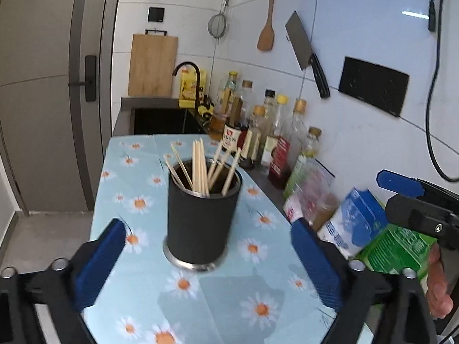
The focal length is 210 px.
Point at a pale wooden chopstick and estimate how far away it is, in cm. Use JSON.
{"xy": [186, 174], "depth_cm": 32.9}
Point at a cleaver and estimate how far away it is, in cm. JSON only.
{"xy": [298, 36], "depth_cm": 50.0}
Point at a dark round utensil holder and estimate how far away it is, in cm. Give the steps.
Position in the image: (198, 223)
Edges: (167, 214), (232, 218)
Size in pixels = sqrt((232 - 167)^2 + (218 - 214)^2) = 65 px
Real size: about 9.4 cm
Depth = focal length * real size / size in pixels = 210 * 9.4 / 65 = 30.4 cm
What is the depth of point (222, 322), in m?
0.248
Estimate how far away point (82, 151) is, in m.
1.226
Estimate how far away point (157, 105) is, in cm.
116.1
